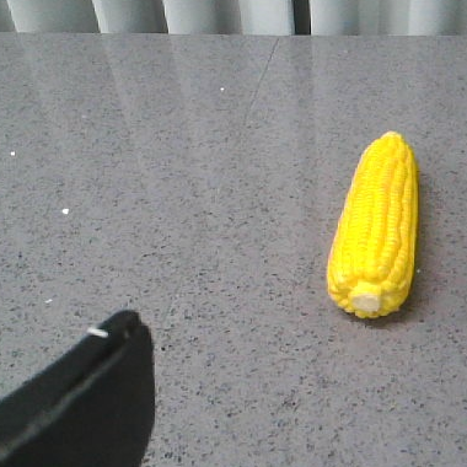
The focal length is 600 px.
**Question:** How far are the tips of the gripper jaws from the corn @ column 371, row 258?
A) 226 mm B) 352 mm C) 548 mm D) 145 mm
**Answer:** A

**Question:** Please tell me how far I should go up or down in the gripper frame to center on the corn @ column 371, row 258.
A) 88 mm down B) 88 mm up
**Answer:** A

